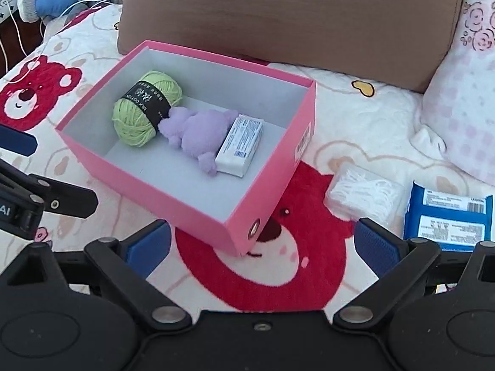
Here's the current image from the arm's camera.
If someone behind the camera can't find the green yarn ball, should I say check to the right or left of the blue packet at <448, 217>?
left
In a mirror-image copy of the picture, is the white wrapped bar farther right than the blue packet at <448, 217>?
yes
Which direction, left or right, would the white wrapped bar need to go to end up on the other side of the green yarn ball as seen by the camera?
left
